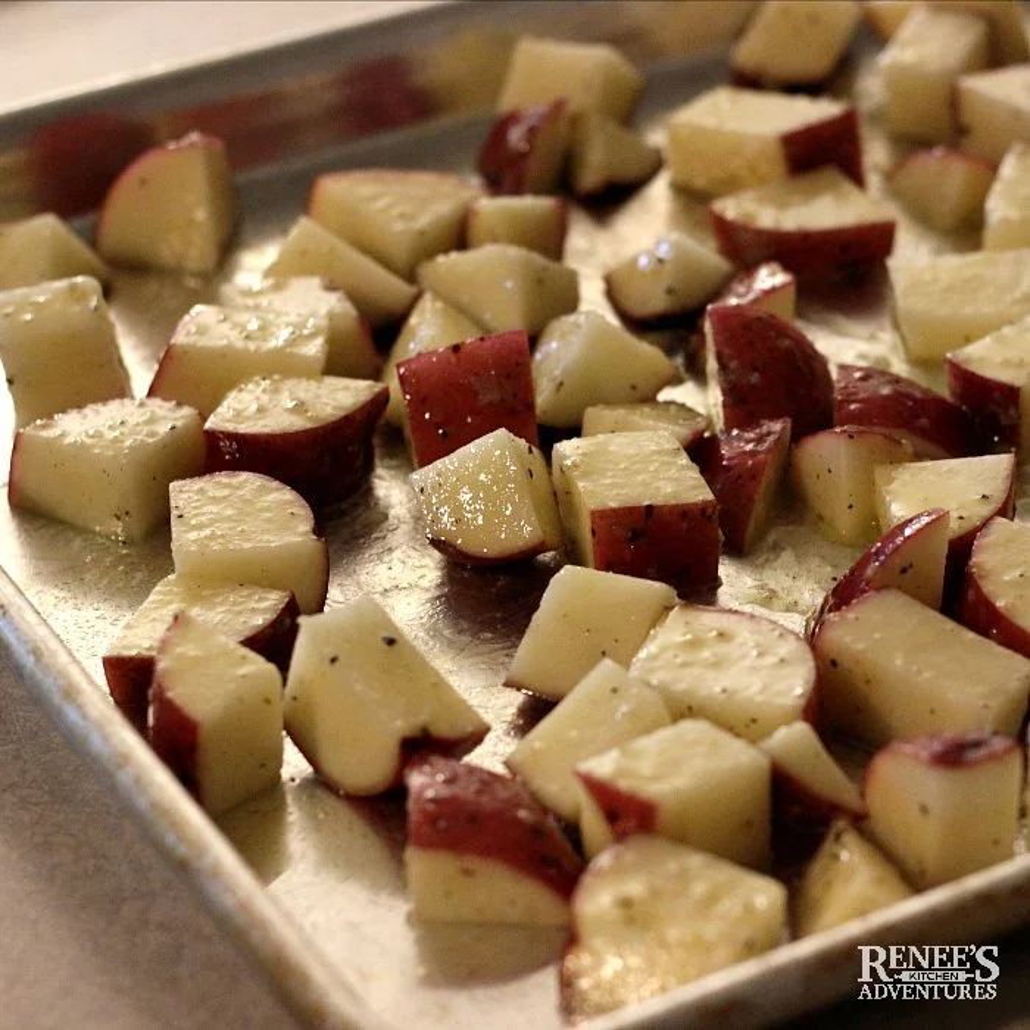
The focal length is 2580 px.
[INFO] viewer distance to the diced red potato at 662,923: 360 millimeters
